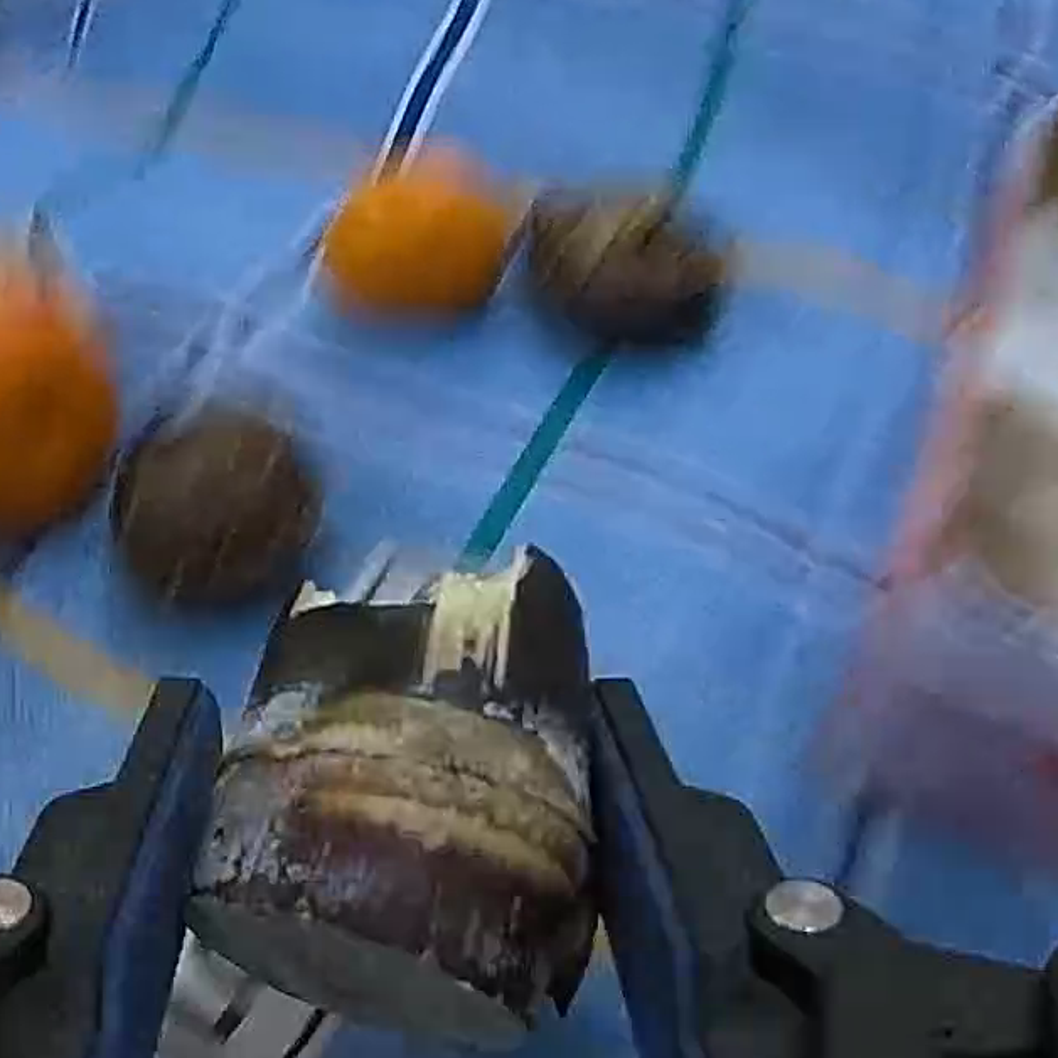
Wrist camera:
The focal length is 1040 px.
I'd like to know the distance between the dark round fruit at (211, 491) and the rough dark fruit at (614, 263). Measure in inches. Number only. 3.9
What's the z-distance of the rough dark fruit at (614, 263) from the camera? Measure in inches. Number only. 8.4
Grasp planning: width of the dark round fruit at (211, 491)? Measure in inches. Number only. 1.5
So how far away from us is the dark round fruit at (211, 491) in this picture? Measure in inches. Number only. 6.9
